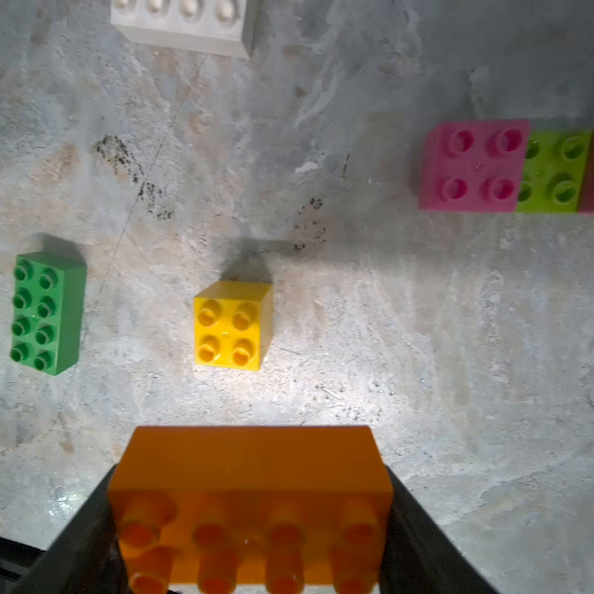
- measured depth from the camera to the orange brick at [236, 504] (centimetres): 7
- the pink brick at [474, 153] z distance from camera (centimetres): 13
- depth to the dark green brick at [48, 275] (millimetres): 186
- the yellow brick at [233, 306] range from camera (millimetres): 153
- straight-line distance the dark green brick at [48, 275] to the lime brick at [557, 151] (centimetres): 25
